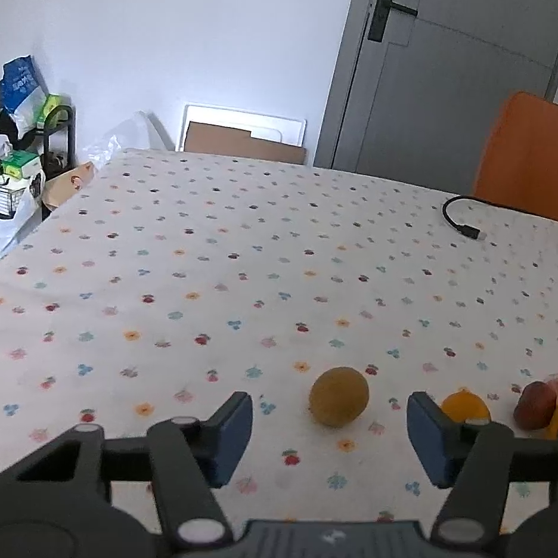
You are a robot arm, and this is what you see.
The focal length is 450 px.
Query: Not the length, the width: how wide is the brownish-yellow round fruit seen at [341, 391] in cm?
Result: 2.7 centimeters.
